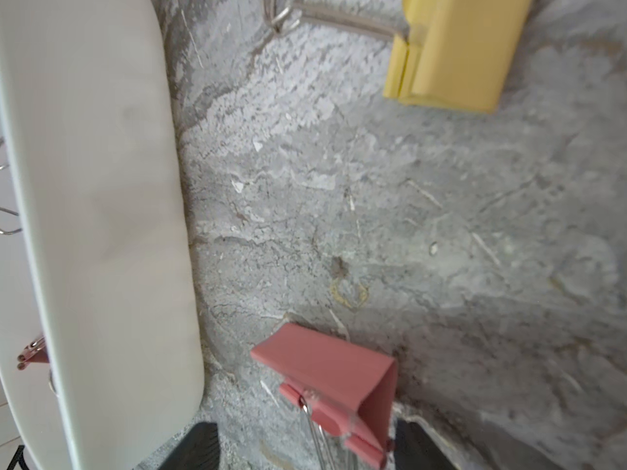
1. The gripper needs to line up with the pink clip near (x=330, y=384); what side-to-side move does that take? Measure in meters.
right by 0.006 metres
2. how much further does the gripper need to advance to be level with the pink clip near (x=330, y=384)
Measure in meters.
0.006 metres
